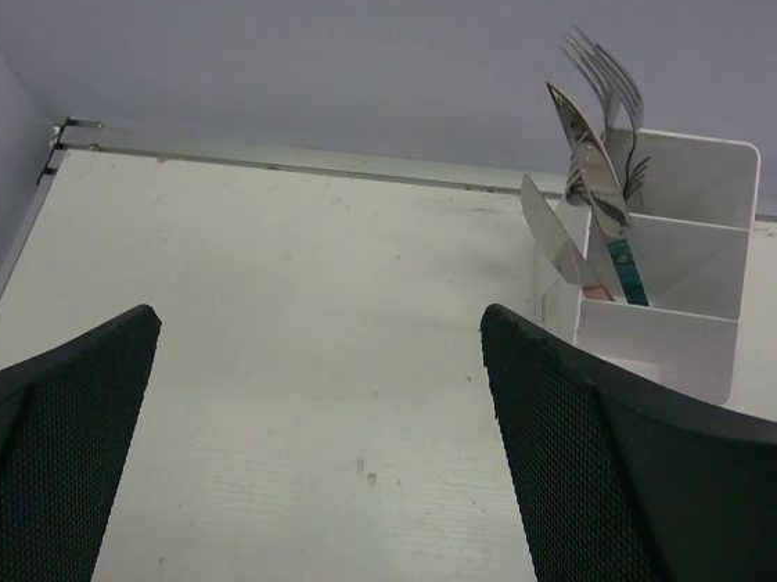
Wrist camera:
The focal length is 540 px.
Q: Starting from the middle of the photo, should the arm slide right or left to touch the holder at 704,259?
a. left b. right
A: b. right
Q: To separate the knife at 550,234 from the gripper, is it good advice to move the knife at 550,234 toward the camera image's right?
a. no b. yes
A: b. yes
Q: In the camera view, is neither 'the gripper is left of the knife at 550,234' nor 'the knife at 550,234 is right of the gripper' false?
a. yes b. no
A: a. yes
